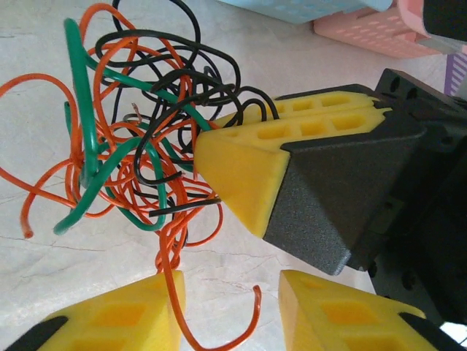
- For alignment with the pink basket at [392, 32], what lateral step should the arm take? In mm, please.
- 148 mm right
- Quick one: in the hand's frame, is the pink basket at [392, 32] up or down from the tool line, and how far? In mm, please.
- 77 mm up
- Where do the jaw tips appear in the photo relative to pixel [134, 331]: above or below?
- Above
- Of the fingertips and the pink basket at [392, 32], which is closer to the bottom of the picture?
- The fingertips
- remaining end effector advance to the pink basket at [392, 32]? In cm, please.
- 21.9 cm
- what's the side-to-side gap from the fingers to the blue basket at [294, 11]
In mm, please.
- 52 mm right
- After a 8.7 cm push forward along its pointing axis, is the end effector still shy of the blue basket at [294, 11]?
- Yep
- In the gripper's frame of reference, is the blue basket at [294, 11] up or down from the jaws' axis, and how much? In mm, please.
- 91 mm up
